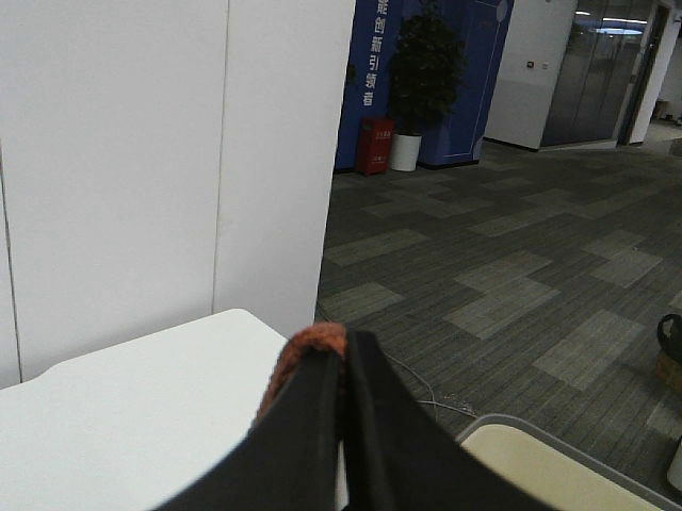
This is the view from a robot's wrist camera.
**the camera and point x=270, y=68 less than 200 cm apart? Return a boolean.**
true

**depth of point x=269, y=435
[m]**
0.077 m

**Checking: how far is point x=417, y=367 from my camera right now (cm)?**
241.5 cm

